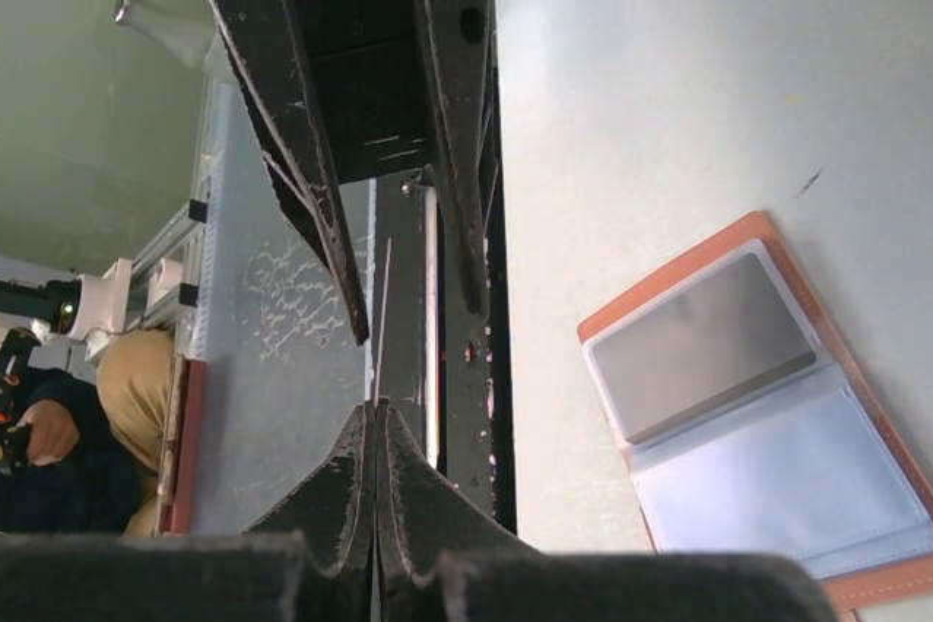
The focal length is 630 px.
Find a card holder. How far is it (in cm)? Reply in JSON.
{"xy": [885, 551], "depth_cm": 21.4}
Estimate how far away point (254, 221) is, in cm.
71.8
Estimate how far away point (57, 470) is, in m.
1.032
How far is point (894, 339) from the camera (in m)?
0.230
